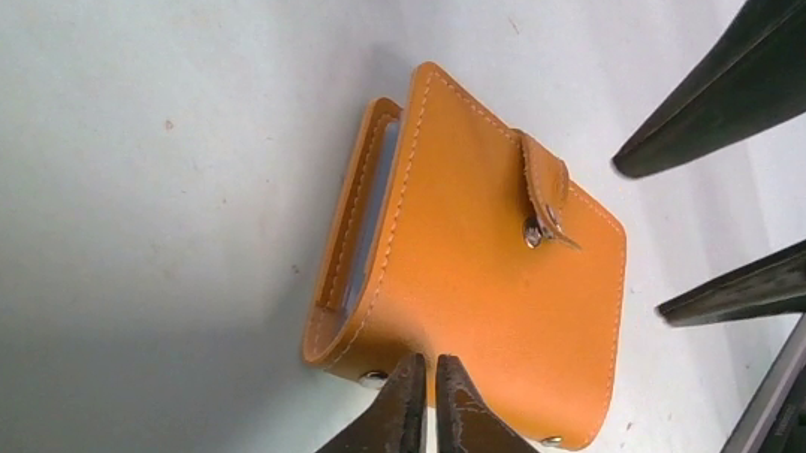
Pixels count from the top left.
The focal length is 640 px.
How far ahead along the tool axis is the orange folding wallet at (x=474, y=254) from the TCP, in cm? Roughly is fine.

3

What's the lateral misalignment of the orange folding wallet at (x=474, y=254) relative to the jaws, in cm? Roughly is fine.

right 1

